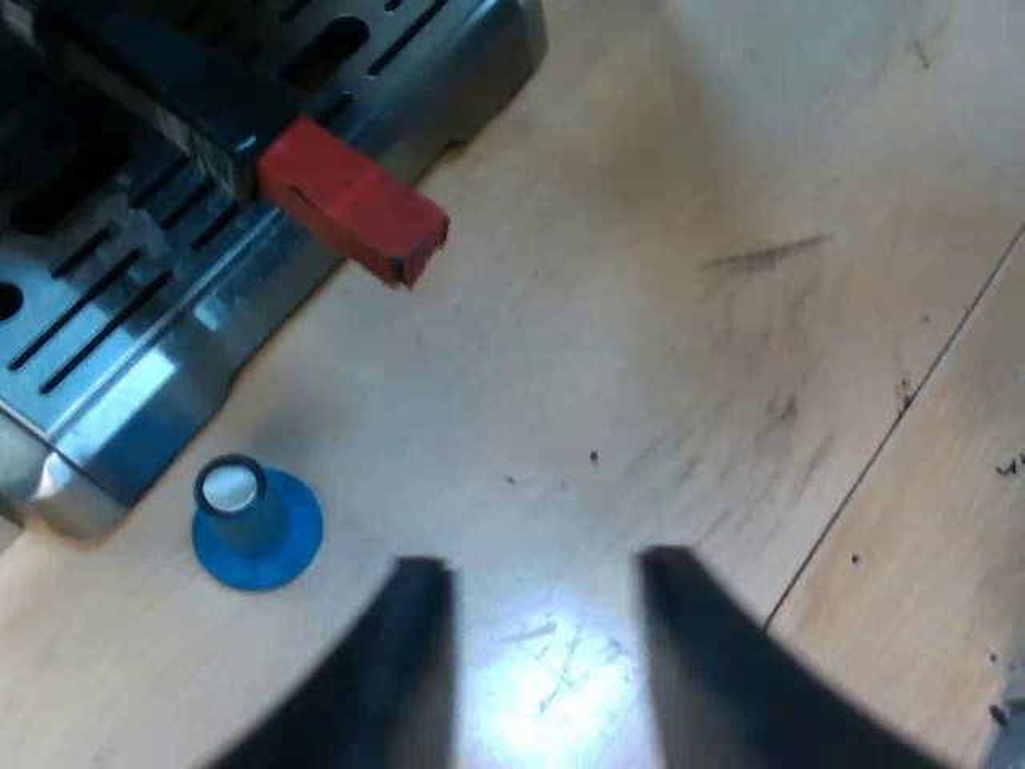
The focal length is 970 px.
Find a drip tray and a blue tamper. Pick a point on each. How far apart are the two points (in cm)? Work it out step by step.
Drip tray: at (144, 284), depth ≈ 38.0 cm
Blue tamper: at (258, 524), depth ≈ 35.3 cm
Gap in the image plane ≈ 10.4 cm
Depth gap = 38.0 − 35.3 = 2.7 cm
Total distance = √(gap in the image plane² + depth gap²) = √(10.4² + 2.7²) = 10.7 cm
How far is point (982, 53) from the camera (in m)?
0.535
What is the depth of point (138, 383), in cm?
36.9
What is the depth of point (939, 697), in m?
0.406
